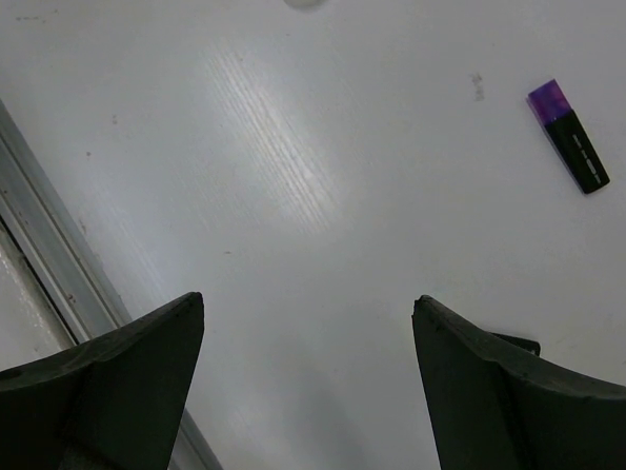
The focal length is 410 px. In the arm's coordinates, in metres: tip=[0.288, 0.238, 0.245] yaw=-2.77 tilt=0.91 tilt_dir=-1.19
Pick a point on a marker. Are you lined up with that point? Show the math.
Marker: pixel (562, 125)
Going straight down, the gripper lands at: (322, 281)
Gap right in the image ≈ 0.211 m
Gap up in the image ≈ 0.137 m
Image right, in the arm's axes = (cos(yaw), sin(yaw)) = (cos(-2.77), sin(-2.77)) = (-0.932, -0.363)
Image up, in the arm's axes = (-sin(yaw), cos(yaw)) = (0.363, -0.932)
Move = gap right × image right + gap up × image up = 0.211 × (-0.932, -0.363) + 0.137 × (0.363, -0.932) = (-0.147, -0.204) m
Goal = tip + move = (0.288, 0.238) + (-0.147, -0.204) = (0.141, 0.034) m
Length of the move = √((-0.147)² + (-0.204)²) = 0.251 m
Lined up (within 0.02 m)? 0.251 ≥ 0.02, so no
